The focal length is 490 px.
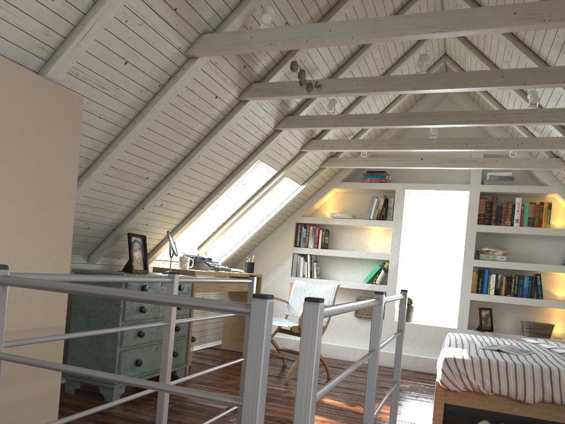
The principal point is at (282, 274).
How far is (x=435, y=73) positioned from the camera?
99.6 inches

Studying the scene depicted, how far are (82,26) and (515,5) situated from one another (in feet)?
5.47

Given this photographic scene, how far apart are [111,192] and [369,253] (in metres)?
2.82

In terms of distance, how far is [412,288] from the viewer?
5167 millimetres

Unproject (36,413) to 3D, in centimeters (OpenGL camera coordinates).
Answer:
(-103, -58, -202)

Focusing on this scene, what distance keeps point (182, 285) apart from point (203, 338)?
1.70 metres

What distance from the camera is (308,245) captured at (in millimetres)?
5225

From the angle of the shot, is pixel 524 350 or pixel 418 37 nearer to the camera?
pixel 418 37

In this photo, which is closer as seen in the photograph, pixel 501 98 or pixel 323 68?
pixel 323 68

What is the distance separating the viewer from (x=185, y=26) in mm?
2229

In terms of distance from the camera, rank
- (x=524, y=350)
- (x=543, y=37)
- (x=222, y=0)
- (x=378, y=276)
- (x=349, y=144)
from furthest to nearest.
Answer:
(x=378, y=276), (x=349, y=144), (x=524, y=350), (x=543, y=37), (x=222, y=0)

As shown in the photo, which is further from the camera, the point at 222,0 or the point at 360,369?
the point at 360,369

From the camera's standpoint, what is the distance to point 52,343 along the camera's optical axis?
2069mm

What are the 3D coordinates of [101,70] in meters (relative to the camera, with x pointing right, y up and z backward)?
(-0.80, 0.90, -2.14)

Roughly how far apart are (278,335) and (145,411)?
263cm

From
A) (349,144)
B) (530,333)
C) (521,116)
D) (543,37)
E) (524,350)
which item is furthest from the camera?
(530,333)

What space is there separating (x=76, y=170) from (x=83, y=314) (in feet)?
3.70

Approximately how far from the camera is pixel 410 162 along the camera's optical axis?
4.33 m

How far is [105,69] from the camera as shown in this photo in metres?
2.15

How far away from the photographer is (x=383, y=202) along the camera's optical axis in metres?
4.95

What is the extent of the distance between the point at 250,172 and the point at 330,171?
1.06 metres

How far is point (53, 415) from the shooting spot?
2.11 m

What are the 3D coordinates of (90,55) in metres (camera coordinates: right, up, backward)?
(-0.81, 0.92, -2.04)
